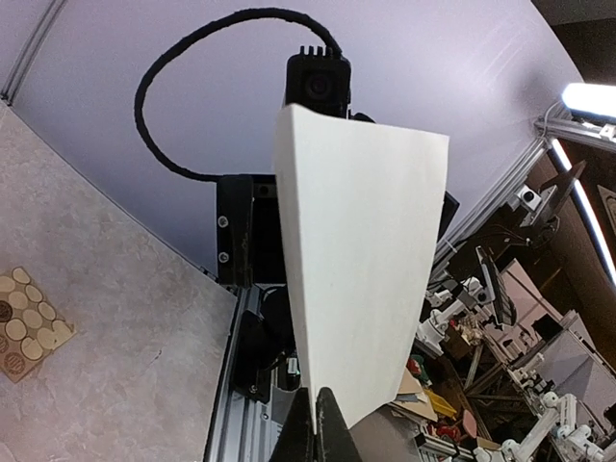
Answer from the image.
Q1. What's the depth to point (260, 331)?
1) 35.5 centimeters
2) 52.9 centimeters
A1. 2

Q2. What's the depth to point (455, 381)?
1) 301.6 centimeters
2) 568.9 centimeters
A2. 1

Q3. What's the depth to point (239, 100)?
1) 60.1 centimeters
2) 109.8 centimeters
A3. 1

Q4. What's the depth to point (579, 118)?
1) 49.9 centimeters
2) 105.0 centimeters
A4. 1

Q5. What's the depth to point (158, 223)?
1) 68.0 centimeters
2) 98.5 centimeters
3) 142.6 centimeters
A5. 1

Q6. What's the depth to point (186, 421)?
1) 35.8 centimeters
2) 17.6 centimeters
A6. 1

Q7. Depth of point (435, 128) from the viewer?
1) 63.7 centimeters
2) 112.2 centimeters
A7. 1

